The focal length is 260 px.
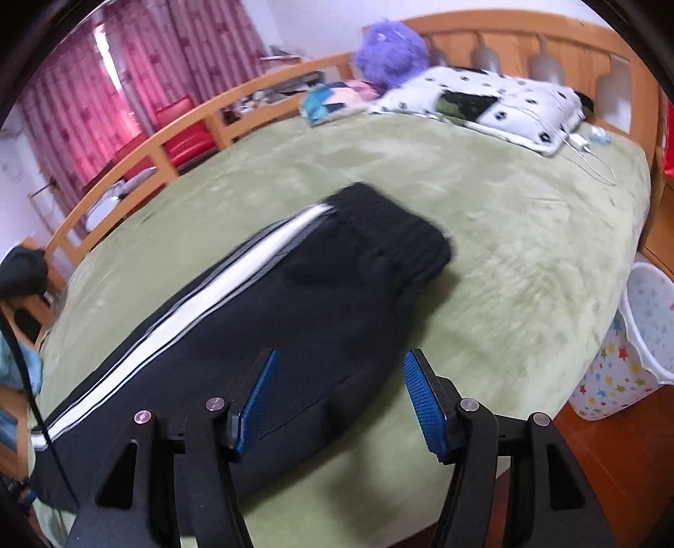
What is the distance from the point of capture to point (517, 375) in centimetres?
15.9

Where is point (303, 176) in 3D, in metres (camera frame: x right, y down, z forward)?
(-0.079, -0.222, 0.488)

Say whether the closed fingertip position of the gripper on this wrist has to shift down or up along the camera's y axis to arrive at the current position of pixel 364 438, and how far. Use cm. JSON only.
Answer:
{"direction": "down", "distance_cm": 7.3}

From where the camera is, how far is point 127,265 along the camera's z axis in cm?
53.6

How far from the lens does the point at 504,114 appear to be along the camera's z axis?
1.290ft

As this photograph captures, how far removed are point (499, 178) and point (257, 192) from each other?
0.467 m

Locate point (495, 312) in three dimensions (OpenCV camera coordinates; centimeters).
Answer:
(13.3, 2.3, 19.8)

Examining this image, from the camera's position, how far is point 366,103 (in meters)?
0.783

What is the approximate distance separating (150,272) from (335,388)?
50.9cm

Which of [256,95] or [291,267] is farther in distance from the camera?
[256,95]

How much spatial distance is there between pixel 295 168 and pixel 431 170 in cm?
30.2

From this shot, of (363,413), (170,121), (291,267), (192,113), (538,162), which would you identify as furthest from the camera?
(170,121)

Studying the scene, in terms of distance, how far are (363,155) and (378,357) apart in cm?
44.5

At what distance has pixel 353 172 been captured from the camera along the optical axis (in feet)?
1.448

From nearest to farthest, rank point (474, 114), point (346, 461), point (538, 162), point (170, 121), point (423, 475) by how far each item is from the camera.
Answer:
1. point (423, 475)
2. point (346, 461)
3. point (538, 162)
4. point (474, 114)
5. point (170, 121)

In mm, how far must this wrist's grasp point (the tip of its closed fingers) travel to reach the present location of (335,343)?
61

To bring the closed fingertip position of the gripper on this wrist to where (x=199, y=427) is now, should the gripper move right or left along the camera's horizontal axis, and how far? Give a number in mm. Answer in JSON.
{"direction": "left", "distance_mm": 43}

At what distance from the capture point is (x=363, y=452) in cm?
15.9

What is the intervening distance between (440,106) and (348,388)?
73.6cm

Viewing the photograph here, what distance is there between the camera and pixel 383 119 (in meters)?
0.667

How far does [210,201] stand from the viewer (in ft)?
1.898

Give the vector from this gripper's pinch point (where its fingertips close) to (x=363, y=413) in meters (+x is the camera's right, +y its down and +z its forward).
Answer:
(0.015, 0.058, 0.049)

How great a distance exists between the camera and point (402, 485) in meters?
0.135

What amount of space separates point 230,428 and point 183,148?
7.154 feet

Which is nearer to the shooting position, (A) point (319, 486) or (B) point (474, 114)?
(A) point (319, 486)

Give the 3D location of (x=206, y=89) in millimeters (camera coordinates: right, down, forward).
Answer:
(-1212, -1745, 1573)

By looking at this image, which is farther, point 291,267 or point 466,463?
point 291,267
